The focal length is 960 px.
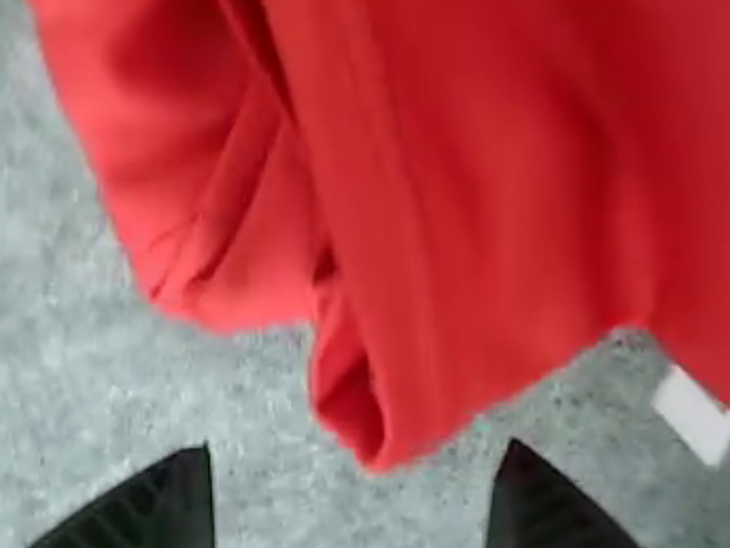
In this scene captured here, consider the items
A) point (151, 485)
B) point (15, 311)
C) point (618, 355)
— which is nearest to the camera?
point (151, 485)

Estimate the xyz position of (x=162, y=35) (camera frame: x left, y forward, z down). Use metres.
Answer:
(0.028, 0.131, -0.033)

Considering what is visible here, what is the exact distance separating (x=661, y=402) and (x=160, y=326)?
0.329 ft

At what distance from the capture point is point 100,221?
0.167m

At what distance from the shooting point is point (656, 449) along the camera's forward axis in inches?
7.95

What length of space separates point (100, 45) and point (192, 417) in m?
0.081

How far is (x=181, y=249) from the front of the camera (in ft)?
0.460

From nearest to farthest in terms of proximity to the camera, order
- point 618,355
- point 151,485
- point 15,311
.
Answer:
point 151,485, point 15,311, point 618,355

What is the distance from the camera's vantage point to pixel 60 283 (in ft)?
0.559

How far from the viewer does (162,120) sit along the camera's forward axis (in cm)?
13.6

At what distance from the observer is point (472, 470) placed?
0.198 meters

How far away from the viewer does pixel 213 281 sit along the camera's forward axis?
0.457 ft

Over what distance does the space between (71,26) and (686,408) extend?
5.43 inches

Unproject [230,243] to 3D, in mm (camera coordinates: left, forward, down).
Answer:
(19, 137, -4)

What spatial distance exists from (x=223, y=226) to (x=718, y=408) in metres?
0.112

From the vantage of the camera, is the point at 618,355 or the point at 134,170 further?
the point at 618,355

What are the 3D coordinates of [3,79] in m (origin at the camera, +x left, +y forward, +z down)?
(0.060, 0.155, -0.032)

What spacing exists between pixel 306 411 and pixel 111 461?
1.60 inches

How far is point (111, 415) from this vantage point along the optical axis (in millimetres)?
182

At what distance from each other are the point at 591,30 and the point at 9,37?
91 mm

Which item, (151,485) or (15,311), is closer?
(151,485)

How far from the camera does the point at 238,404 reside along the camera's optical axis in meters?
0.185

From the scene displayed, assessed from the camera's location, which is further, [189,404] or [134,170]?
[189,404]
